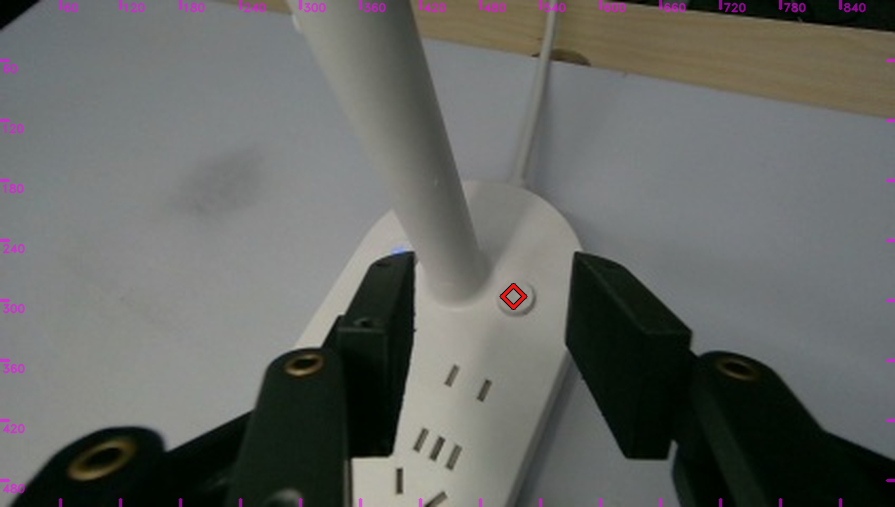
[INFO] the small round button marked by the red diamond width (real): 1.5cm
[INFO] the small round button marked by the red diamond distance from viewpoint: 17.2cm
